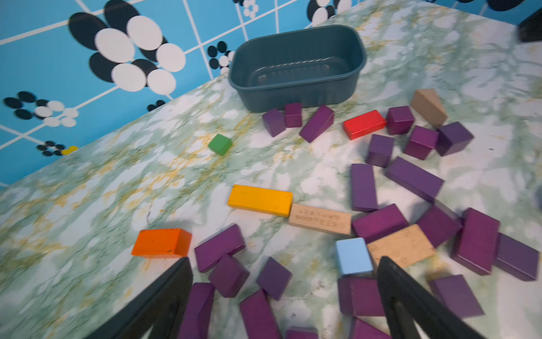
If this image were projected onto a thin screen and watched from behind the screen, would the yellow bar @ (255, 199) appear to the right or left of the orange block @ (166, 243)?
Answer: Left.
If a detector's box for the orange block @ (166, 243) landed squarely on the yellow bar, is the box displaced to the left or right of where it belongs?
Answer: Right.
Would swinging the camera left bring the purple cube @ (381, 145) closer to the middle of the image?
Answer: No.
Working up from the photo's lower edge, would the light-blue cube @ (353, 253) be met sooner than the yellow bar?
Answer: Yes.
